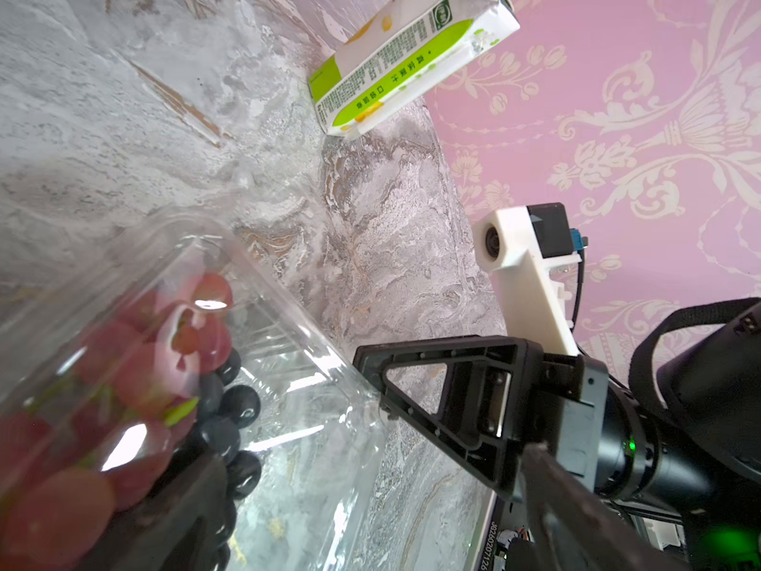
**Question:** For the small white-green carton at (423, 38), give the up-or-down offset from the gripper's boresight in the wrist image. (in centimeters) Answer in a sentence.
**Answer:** According to the wrist camera, the small white-green carton at (423, 38) sits relative to the claw's center line at 12.2 cm up.

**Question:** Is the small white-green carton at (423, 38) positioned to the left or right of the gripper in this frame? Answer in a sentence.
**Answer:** The small white-green carton at (423, 38) is positioned to the gripper's right.

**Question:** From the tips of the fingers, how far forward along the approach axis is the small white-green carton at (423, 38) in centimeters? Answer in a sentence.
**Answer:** The gripper's remaining advance to be level with the small white-green carton at (423, 38) is 16.9 cm.

